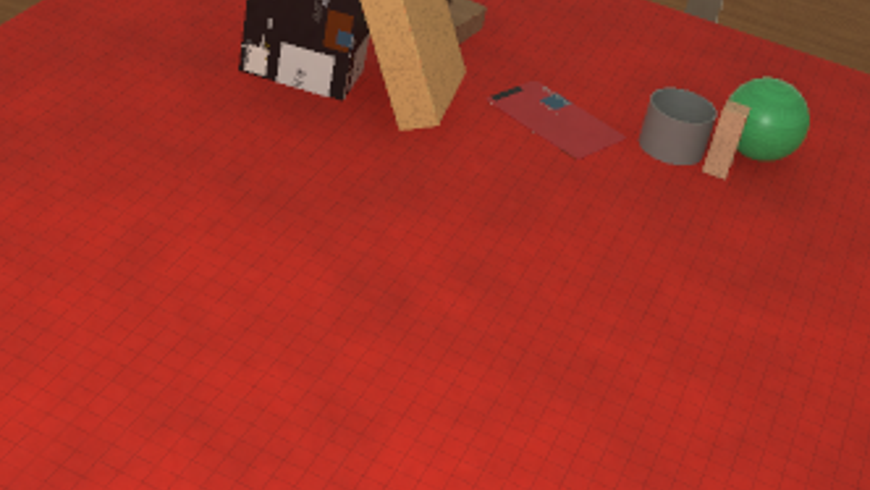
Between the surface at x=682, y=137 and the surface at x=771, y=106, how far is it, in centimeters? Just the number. 6.2
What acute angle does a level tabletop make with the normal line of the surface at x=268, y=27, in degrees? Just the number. 0
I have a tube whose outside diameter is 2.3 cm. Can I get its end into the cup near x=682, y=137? yes
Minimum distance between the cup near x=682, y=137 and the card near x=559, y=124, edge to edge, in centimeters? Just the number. 0.9
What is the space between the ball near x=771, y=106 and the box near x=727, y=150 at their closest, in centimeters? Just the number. 0.6
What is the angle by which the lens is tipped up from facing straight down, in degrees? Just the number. 54
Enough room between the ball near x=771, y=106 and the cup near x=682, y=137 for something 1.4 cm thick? no
